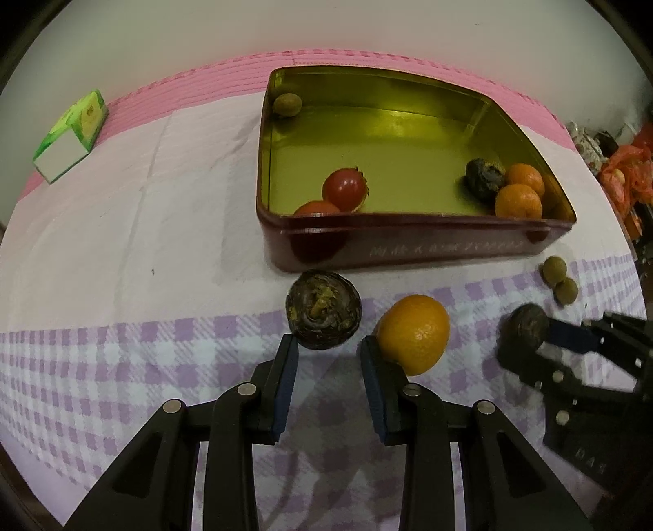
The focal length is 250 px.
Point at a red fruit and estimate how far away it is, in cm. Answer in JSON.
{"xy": [345, 187], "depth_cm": 14.0}
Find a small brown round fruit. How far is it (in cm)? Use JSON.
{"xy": [286, 105], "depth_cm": 18.5}
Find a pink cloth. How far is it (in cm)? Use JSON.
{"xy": [236, 76], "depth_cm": 24.1}
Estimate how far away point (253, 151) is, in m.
0.181
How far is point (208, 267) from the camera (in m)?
0.141
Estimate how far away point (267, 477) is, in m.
0.099
